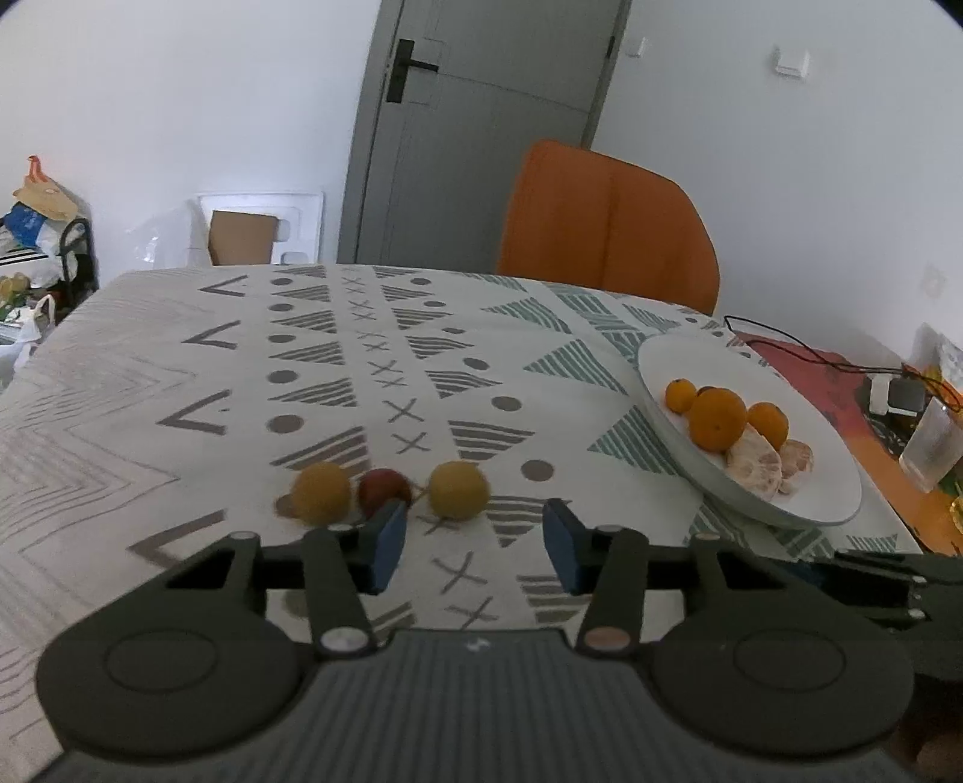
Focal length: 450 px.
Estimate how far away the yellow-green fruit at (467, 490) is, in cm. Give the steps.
True size ≈ 2.8 cm
Edge pixels: (428, 490), (489, 490)
Size in the image = 489 - 428 = 61 px
Distance from the camera = focal length · true size / size in the image = 450 · 2.8 / 61 = 20.7 cm
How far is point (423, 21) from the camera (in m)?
1.093
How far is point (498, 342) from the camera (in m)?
0.343
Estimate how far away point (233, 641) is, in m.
0.053
